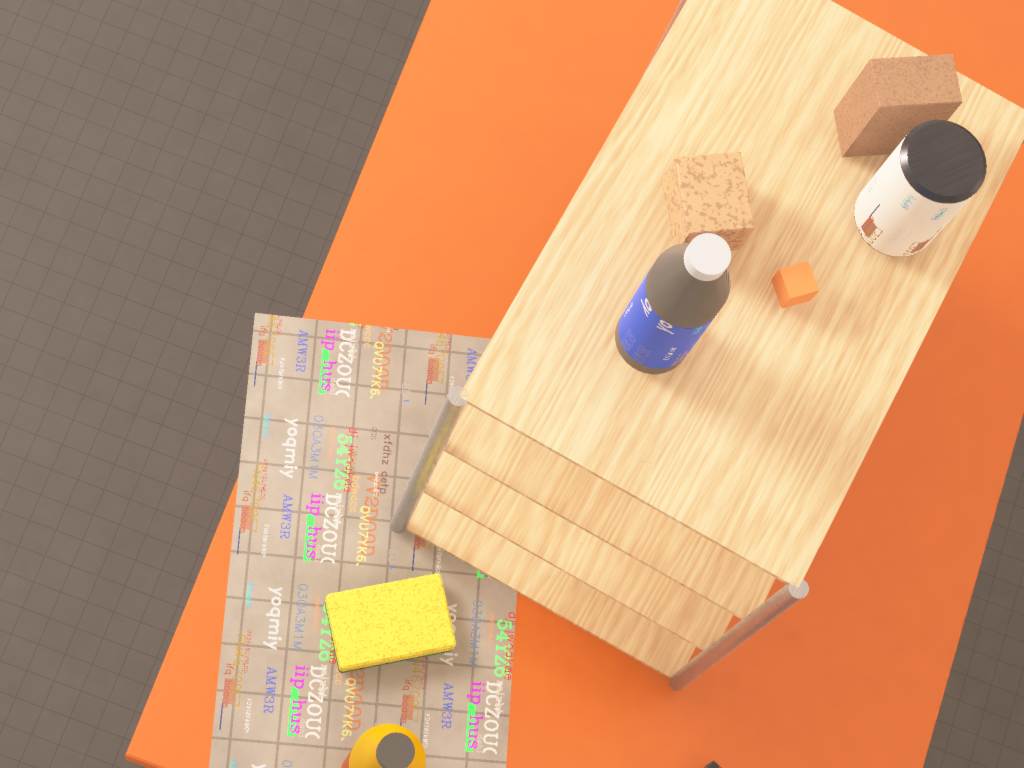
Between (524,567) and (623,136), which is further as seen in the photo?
(524,567)

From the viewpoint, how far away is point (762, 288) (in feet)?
5.853

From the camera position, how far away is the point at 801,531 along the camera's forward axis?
1.731 metres

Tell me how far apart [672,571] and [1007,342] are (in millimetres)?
567

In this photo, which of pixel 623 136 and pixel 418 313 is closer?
pixel 623 136

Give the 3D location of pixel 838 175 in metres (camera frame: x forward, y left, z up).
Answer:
(1.822, -0.255, 0.163)

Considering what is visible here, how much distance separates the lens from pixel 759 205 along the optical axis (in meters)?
1.804

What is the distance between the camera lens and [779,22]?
1854 mm

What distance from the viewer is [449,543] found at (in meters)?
2.098

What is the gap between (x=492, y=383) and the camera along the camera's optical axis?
5.667ft

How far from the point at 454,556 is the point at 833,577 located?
353mm

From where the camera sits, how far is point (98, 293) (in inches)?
114.63

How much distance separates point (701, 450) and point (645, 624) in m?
0.404

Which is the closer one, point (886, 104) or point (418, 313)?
point (886, 104)

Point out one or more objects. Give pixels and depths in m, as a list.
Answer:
- block (795,284): 1.763 m
- bottle (674,304): 1.621 m

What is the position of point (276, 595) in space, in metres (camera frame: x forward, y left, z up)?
(2.065, 0.209, -0.187)

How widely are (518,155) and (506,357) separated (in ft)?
1.740

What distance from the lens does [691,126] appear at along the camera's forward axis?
1.815m
